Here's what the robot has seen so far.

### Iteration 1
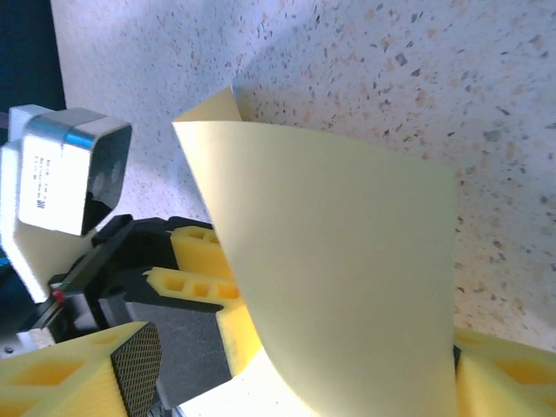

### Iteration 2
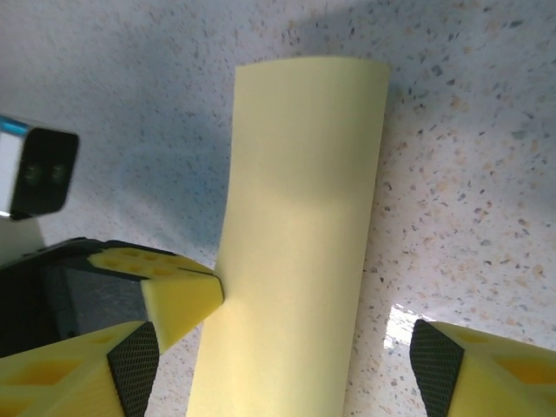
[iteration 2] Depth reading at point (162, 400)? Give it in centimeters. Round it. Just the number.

32


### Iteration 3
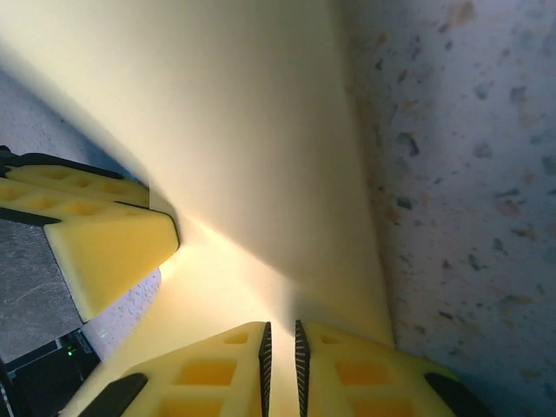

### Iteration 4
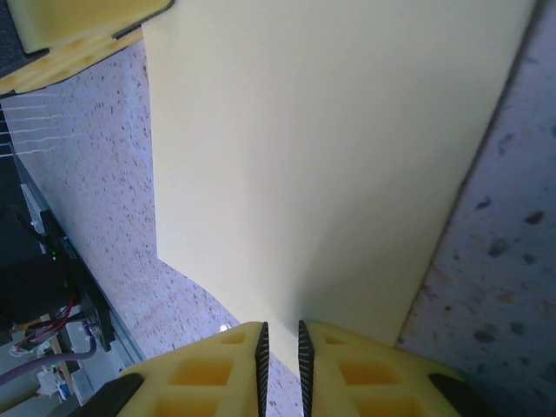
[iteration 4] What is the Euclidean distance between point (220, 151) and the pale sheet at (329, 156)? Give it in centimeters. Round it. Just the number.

4


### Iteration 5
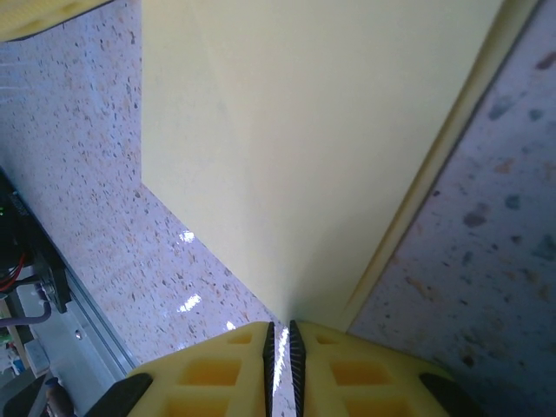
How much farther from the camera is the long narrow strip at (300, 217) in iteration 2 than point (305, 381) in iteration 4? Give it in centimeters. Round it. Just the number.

7

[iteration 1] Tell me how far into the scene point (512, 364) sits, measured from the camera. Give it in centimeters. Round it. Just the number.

7

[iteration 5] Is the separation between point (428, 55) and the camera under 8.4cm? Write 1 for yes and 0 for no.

1

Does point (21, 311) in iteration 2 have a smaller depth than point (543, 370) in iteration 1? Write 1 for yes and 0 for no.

0

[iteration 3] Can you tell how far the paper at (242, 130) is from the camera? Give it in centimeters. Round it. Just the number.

9

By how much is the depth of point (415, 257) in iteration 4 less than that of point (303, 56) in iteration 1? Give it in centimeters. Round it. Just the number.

9

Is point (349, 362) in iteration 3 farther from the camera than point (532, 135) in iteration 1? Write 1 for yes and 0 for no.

0

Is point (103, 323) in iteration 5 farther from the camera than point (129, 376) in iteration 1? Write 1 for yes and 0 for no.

1

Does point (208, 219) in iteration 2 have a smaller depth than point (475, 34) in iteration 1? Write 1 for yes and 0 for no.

0

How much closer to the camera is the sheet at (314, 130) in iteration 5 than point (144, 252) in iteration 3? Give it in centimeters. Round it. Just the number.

5

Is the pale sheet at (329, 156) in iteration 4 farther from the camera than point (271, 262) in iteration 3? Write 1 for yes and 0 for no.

0

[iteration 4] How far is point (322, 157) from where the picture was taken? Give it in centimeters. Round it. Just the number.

7

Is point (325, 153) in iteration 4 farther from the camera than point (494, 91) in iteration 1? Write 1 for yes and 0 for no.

0

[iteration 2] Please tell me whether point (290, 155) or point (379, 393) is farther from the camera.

point (379, 393)

